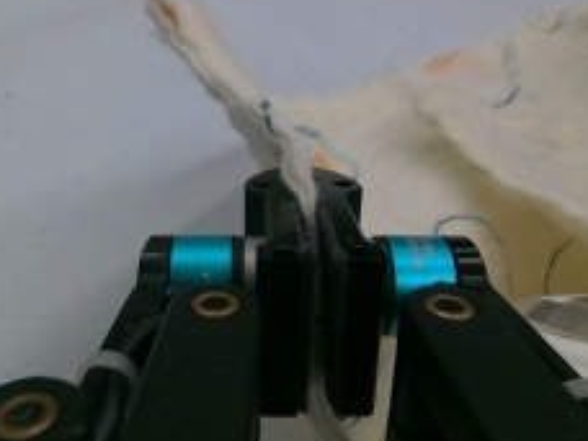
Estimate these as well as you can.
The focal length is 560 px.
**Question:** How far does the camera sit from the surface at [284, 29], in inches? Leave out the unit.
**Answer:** 9.7

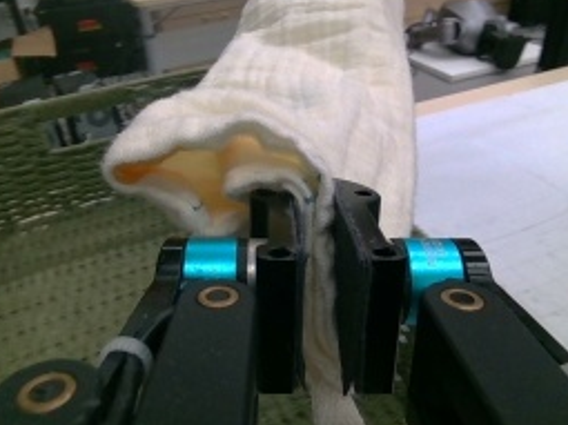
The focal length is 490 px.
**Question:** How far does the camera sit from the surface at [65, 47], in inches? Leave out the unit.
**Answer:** 99.6

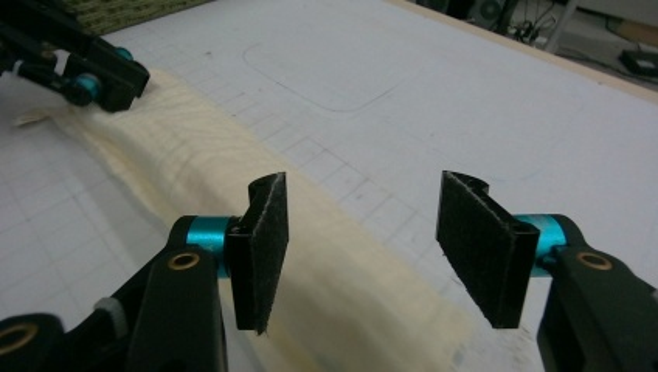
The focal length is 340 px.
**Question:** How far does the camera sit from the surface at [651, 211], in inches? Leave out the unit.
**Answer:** 8.6

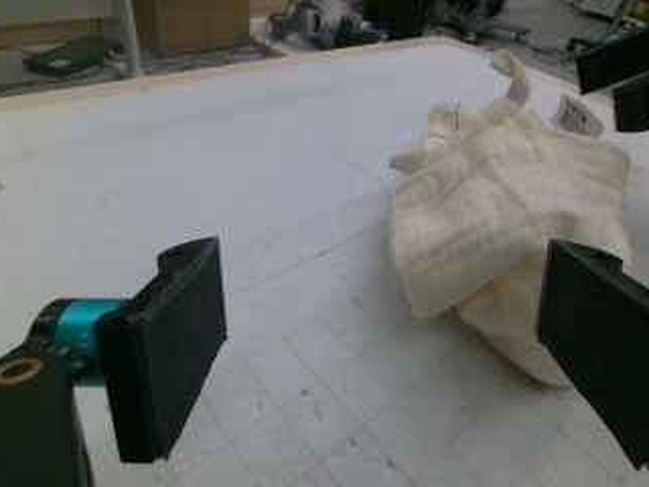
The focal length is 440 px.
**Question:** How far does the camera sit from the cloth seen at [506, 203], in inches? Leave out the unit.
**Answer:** 6.5

